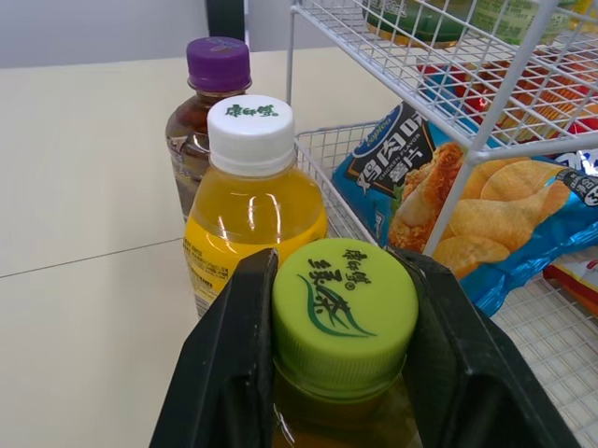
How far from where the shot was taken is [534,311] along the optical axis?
0.247 meters

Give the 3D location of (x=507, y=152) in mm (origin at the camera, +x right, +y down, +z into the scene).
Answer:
(64, -23, 113)

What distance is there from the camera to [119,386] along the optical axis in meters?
0.204

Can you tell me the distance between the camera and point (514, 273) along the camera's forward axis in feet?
0.648

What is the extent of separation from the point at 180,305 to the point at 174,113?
0.125m

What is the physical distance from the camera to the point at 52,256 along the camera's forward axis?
27.6 cm

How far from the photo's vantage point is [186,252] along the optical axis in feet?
0.467

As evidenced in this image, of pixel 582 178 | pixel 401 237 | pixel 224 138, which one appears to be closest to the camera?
pixel 224 138

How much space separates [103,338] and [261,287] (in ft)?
0.655

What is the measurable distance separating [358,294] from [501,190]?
153 mm

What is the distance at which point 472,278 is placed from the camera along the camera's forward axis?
202 millimetres

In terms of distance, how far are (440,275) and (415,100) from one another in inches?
3.87

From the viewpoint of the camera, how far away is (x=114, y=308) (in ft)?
0.795

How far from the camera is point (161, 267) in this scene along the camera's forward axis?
0.886ft

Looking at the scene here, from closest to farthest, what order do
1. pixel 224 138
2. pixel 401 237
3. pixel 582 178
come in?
pixel 224 138 < pixel 582 178 < pixel 401 237

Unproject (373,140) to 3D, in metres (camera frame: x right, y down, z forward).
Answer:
(0.056, -0.066, 0.285)

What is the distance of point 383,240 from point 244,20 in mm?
619

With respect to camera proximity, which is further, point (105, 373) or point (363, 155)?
point (363, 155)

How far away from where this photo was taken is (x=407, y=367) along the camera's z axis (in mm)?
78

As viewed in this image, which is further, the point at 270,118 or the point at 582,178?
the point at 582,178

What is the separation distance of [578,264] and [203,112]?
26.8 centimetres

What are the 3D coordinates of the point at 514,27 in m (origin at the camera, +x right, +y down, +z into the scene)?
(0.117, -0.109, 0.199)

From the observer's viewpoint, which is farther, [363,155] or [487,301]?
[363,155]
